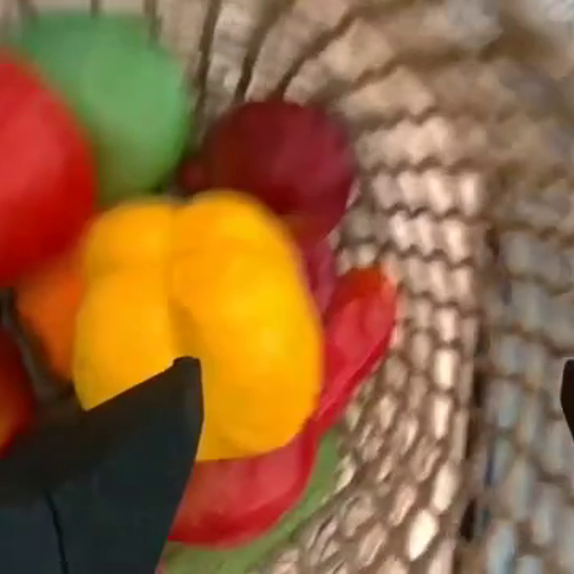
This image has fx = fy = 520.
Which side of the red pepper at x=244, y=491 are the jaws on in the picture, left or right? Right.
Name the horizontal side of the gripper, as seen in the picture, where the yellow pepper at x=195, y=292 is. Left.
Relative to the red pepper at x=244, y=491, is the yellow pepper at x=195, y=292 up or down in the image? Up.
